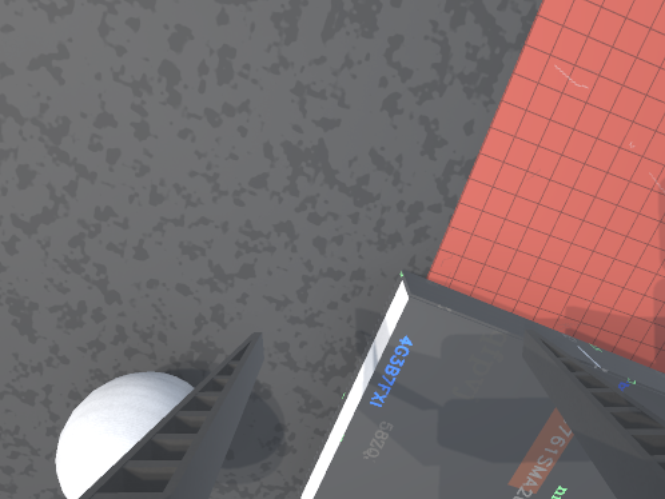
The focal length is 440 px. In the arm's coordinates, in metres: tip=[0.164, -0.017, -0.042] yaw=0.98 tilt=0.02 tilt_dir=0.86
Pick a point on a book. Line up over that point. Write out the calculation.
Book: pixel (476, 436)
Going straight down, the gripper lands at: (383, 292)
Offset right in the picture ≈ 0.036 m
Offset up in the picture ≈ -0.052 m
Picture right, in the arm's axes = (cos(yaw), sin(yaw)) = (cos(0.98), sin(0.98)) = (0.557, 0.830)
Picture up, in the arm's axes = (-sin(yaw), cos(yaw)) = (-0.830, 0.557)
Move = offset right × picture right + offset up × picture up = 0.036 × (0.557, 0.830) + (-0.052) × (-0.830, 0.557) = (0.063, 0.001) m
Target = tip + move = (0.164, -0.017) + (0.063, 0.001) = (0.227, -0.016) m
Distance to move = √(0.063² + 0.001²) = 0.063 m
Lined up to begin with (within 0.02 m)? 0.063 ≥ 0.02, so no
